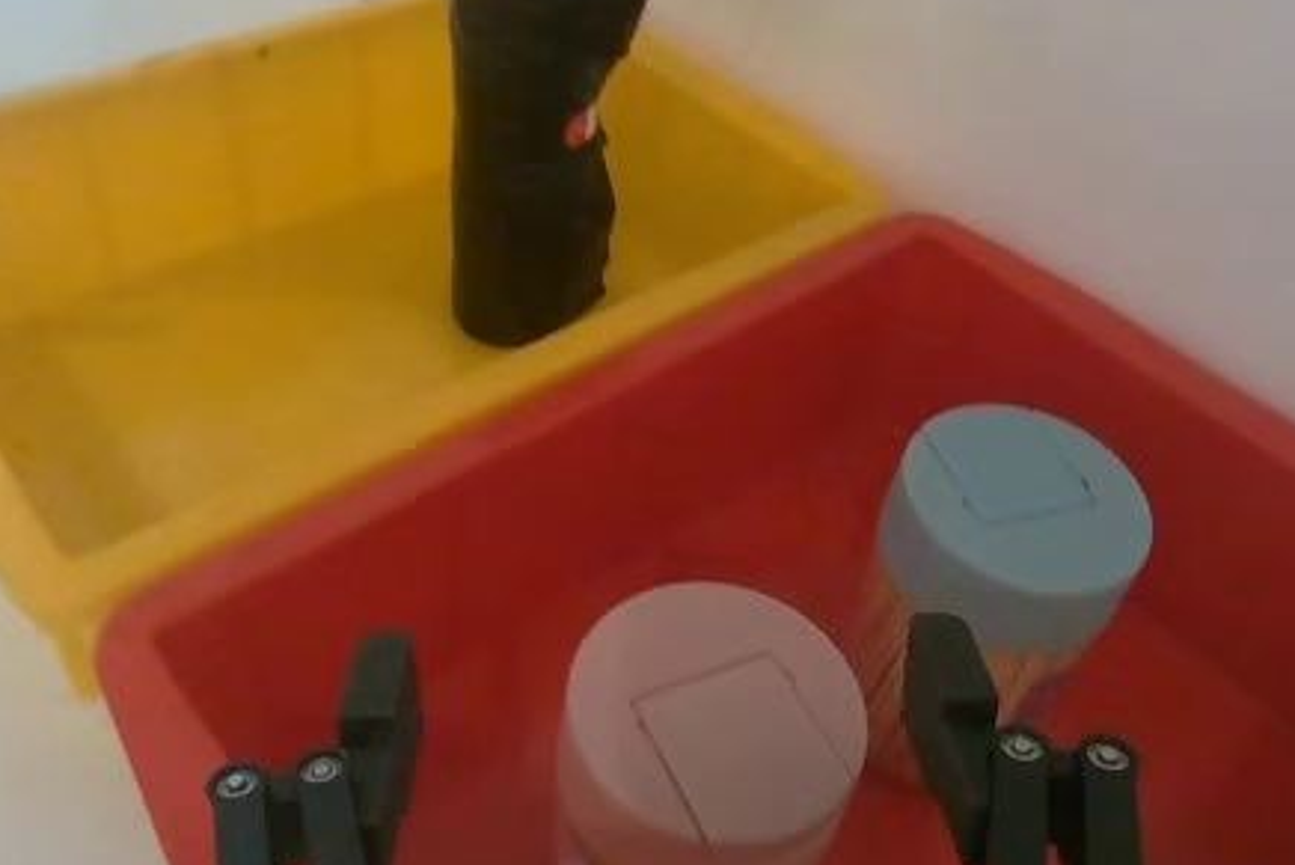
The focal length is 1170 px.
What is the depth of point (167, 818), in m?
0.194
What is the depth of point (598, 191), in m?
0.333
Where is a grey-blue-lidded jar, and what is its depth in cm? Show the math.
Position in the image: (1017, 521)
Edge pixels: (879, 548), (1081, 649)
Size in the image = √((1081 − 879)² + (649 − 548)²) = 226 px
Actual size ≈ 4.0 cm
Depth = focal length × actual size ÷ size in the image = 1170 × 4.0 ÷ 226 = 20.7 cm
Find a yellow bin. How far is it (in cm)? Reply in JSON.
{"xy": [135, 298], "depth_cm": 38.5}
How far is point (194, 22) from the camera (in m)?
0.525
